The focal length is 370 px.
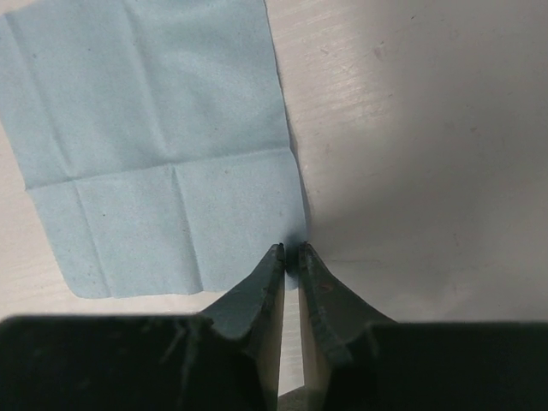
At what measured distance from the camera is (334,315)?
77mm

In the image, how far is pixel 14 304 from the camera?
22.1 centimetres

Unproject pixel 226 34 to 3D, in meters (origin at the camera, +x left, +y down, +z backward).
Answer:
(0.017, -0.063, -0.137)

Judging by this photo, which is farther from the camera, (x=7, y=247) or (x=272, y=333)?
(x=7, y=247)

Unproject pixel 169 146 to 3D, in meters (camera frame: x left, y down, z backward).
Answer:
(0.044, -0.025, -0.159)

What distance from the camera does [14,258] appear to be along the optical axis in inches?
8.22

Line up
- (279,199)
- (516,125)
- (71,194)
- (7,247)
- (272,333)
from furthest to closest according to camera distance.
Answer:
(7,247), (71,194), (279,199), (516,125), (272,333)

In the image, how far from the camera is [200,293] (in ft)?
0.58

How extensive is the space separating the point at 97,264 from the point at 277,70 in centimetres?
13.3

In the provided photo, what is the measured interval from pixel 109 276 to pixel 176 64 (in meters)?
0.11

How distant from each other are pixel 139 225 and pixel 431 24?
0.14 m

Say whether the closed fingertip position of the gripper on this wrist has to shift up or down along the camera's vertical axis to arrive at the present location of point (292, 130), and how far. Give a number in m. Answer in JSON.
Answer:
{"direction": "up", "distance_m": 0.048}

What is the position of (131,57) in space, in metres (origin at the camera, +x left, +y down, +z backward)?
(0.057, -0.059, -0.152)

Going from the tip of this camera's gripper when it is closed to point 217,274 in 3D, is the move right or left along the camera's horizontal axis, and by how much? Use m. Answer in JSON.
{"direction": "left", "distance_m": 0.033}

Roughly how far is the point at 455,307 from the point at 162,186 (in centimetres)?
13.2

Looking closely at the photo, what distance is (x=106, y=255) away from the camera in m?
0.19

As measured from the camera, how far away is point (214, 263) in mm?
170

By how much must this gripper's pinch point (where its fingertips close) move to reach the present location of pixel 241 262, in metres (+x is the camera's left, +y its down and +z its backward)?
(0.022, 0.006, -0.016)

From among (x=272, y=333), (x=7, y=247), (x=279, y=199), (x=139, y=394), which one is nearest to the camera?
(x=139, y=394)

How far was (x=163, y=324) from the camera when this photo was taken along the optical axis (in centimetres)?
3.3

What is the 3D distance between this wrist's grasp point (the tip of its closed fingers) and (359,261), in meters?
0.03

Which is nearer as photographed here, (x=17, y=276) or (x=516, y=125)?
(x=516, y=125)

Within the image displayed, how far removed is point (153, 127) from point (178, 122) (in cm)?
1.2

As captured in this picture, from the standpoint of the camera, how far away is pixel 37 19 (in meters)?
0.16

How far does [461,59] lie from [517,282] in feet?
0.27

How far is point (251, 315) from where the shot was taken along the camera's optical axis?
7.8cm
